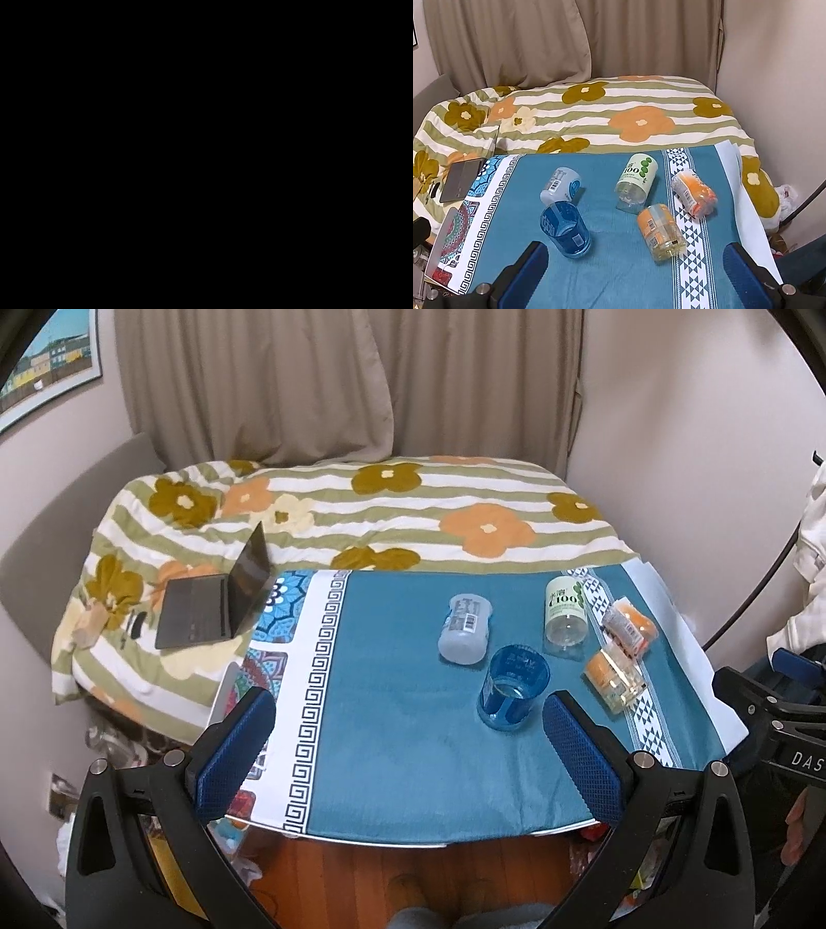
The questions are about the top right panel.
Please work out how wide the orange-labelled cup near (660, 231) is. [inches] 2.2 inches
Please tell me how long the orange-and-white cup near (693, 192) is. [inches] 3.9 inches
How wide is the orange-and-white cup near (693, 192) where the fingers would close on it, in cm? 5.6 centimetres
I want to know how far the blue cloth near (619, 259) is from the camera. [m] 0.343 metres
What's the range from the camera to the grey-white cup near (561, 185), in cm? 38.1 centimetres
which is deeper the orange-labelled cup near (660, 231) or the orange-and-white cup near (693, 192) The orange-and-white cup
